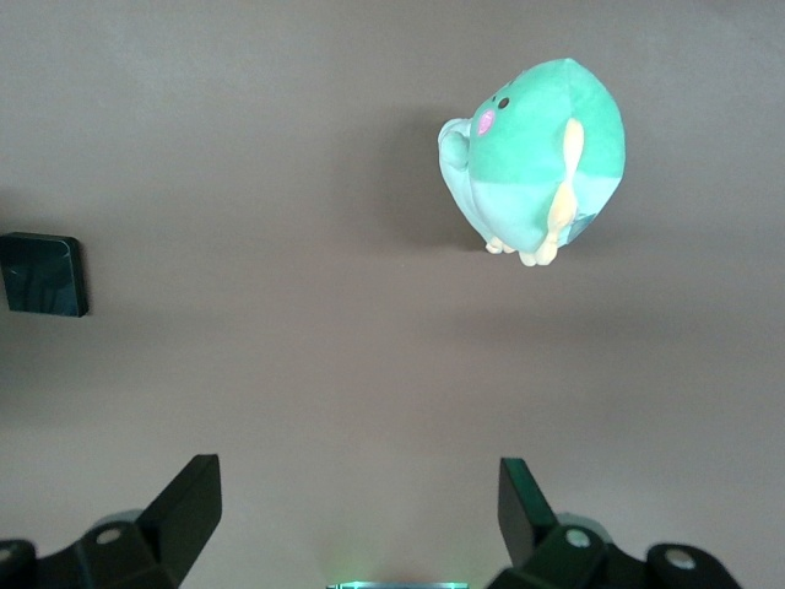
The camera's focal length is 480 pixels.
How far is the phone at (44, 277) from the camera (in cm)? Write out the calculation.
True size ≈ 8.4 cm
Edge pixels: (44, 234), (44, 313)
Apparent size = 313 - 234 = 79 px
Depth = focal length * true size / apparent size = 480 * 8.4 / 79 = 51.0 cm
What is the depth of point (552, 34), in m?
0.427
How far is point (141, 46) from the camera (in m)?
0.426
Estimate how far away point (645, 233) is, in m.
0.489
